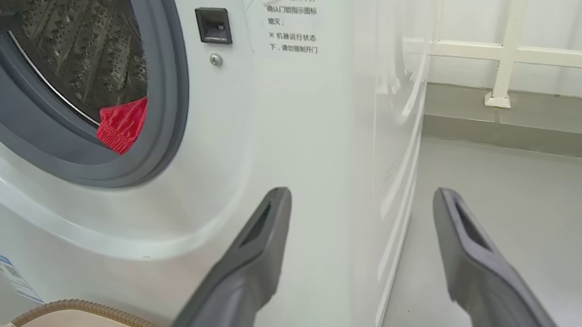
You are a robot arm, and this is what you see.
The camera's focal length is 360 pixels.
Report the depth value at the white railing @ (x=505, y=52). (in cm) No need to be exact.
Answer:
81 centimeters, roughly.
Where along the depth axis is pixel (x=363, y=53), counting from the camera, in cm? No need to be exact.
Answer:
About 19 centimeters.
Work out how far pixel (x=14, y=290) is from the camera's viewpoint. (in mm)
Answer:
681 millimeters, roughly.
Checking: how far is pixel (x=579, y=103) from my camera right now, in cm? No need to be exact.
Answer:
89 centimeters from the camera.
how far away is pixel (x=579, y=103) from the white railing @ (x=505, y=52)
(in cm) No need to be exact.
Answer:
Somewhere around 31 centimeters.
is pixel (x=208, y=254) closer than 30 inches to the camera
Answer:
yep
